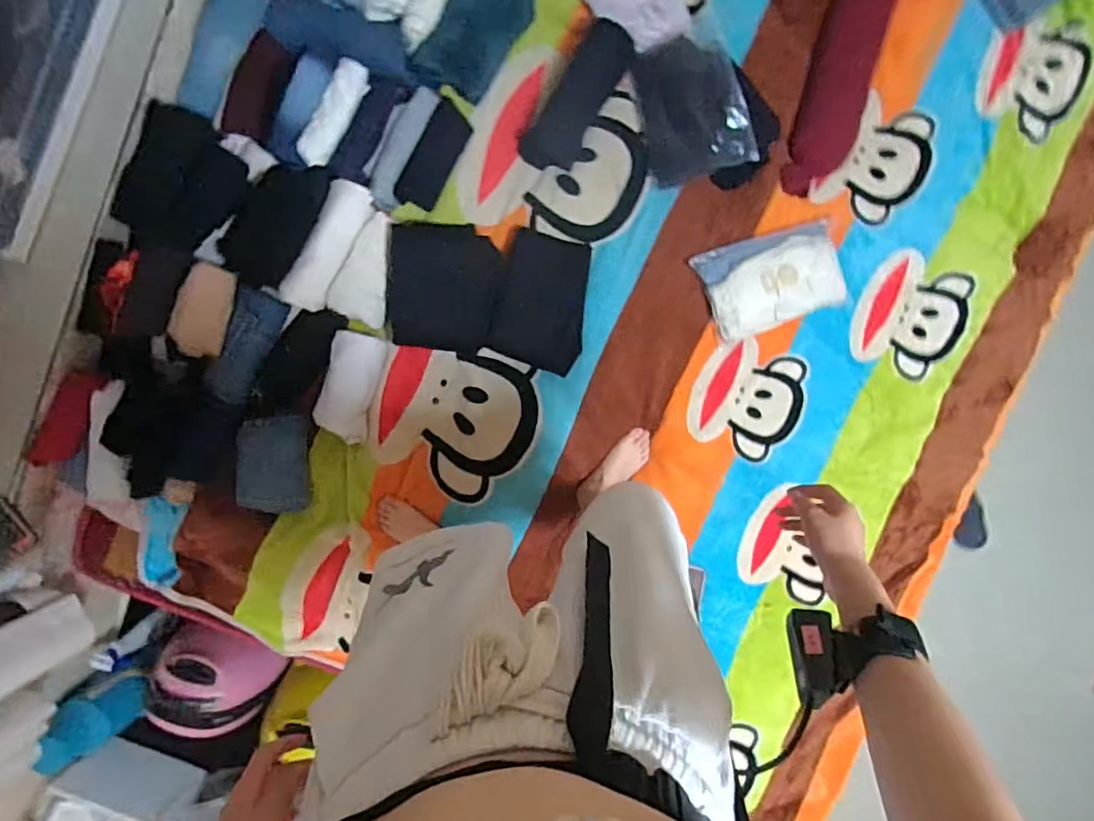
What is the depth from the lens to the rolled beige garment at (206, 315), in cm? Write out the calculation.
Edges: (215, 265), (189, 356)
True size across the view ~ 19.3 cm
Apparent size = sqrt((215 - 189)**2 + (356 - 265)**2) = 95 px
Focal length ~ 570 px
Depth = focal length * true size / apparent size = 570 * 19.3 / 95 = 115.8 cm
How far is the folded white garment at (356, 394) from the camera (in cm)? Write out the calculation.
Edges: (365, 334), (337, 437)
True size across the view ~ 23.8 cm
Apparent size = sqrt((365 - 337)**2 + (437 - 334)**2) = 107 px
Depth = focal length * true size / apparent size = 570 * 23.8 / 107 = 126.8 cm
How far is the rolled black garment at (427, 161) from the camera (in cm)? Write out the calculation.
Edges: (452, 100), (399, 203)
True size across the view ~ 24.3 cm
Apparent size = sqrt((452 - 399)**2 + (203 - 100)**2) = 116 px
Depth = focal length * true size / apparent size = 570 * 24.3 / 116 = 119.4 cm
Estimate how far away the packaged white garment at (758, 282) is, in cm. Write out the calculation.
Edges: (706, 299), (837, 253)
True size across the view ~ 30.2 cm
Apparent size = sqrt((837 - 706)**2 + (299 - 253)**2) = 139 px
Depth = focal length * true size / apparent size = 570 * 30.2 / 139 = 123.8 cm
